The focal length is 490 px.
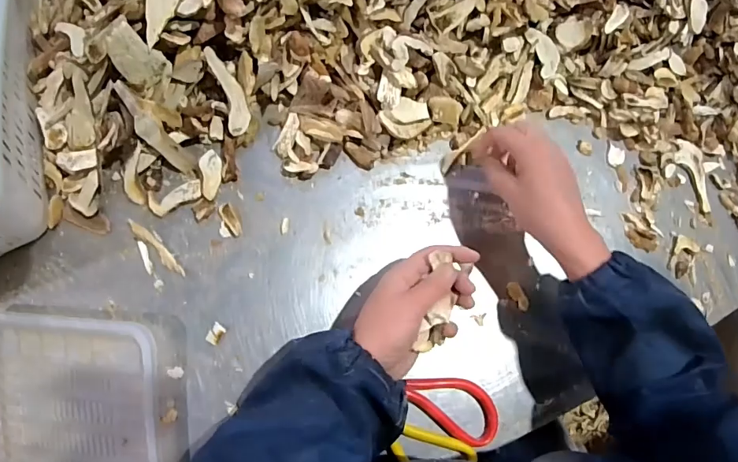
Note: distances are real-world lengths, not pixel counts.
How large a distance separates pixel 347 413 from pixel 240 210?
8.07 inches

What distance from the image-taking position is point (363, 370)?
34.4 cm

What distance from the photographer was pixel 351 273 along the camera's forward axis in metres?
0.440

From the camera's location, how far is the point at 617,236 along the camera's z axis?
1.623ft

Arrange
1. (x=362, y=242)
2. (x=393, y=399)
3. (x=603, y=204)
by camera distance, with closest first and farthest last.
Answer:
(x=393, y=399), (x=362, y=242), (x=603, y=204)

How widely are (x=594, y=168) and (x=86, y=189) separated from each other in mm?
538

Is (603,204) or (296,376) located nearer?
(296,376)

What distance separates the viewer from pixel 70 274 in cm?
40.5

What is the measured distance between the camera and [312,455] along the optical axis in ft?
1.105

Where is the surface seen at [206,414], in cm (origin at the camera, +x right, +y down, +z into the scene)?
(-15.1, 16.2, 40.1)

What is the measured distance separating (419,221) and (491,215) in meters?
0.075

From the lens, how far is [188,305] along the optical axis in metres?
0.413

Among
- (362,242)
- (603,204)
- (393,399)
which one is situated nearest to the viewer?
(393,399)

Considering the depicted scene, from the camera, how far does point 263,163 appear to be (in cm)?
45.5

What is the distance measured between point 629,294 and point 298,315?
280 millimetres

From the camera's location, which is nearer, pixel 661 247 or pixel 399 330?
pixel 399 330

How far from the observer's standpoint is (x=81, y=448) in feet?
1.212

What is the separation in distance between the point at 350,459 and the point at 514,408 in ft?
0.595

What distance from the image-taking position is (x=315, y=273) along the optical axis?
17.14 inches

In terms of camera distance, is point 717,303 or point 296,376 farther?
point 717,303

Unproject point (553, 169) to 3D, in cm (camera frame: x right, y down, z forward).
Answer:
(15.0, -5.2, 37.6)

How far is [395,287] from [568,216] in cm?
15.2

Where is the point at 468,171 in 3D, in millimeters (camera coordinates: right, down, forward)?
(99, -60, 479)
